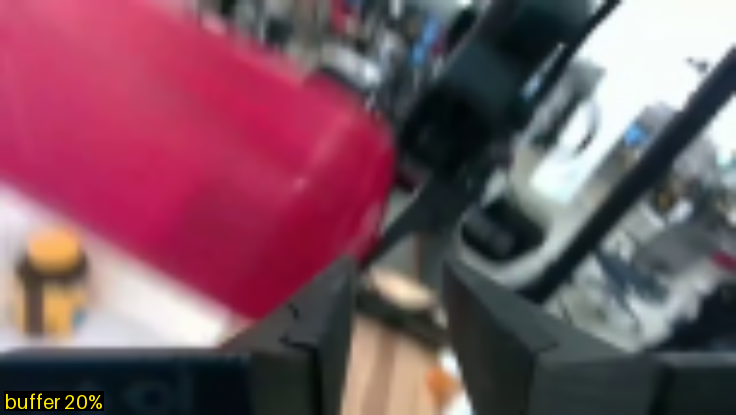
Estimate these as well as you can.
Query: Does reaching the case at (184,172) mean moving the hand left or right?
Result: left
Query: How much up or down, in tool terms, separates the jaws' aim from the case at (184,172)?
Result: 27 millimetres up
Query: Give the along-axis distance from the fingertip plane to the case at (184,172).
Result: about 17 millimetres
